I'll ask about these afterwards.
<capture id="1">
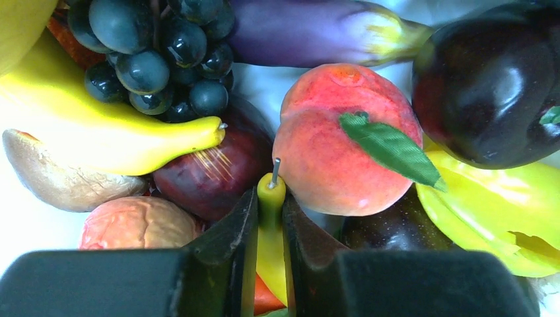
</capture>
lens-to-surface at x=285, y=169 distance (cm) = 12.5
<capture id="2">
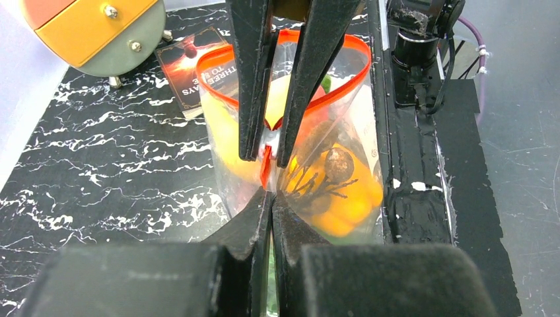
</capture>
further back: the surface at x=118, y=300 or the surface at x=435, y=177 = surface at x=435, y=177
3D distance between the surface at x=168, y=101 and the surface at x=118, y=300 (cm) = 57.9
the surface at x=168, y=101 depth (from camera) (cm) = 55.9
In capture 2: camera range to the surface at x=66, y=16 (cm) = 46.1
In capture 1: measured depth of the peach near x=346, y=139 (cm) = 11.1
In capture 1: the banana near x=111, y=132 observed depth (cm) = 12.2
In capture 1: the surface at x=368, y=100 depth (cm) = 11.6
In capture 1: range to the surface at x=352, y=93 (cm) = 11.7
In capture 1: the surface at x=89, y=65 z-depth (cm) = 12.7
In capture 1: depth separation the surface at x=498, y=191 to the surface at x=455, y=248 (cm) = 2.4
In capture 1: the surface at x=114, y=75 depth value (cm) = 11.8
